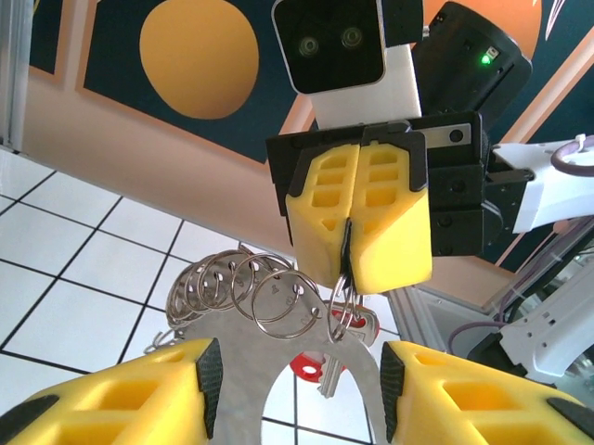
**Question:** Which object has the greater depth, the point at (x=411, y=131) or the point at (x=220, y=195)?
**Answer:** The point at (x=220, y=195) is the more distant one.

**Question:** Find the depth of the point at (x=195, y=192). Report lengths in cm. A rough figure will do.
**Answer:** About 67 cm from the camera.

**Question:** The point at (x=210, y=47) from the point at (x=195, y=192), distance (cm)? A rough figure will do.
**Answer:** Around 24 cm.

**Question:** Estimate how far from the lens the point at (x=210, y=47) is. Report lengths in cm. A rough figure will do.
**Answer:** The depth is 54 cm.

**Question:** Less than 80 cm between the lens and the point at (x=53, y=234)? True or false?
**Answer:** true

**Question:** The point at (x=411, y=131) is how far from the point at (x=53, y=234) (cm)? A rough figure will do.
**Answer:** ~47 cm

**Question:** Give me the range from the camera to the point at (x=216, y=92). Report lengths in cm. A rough figure will do.
**Answer:** It's 58 cm away.

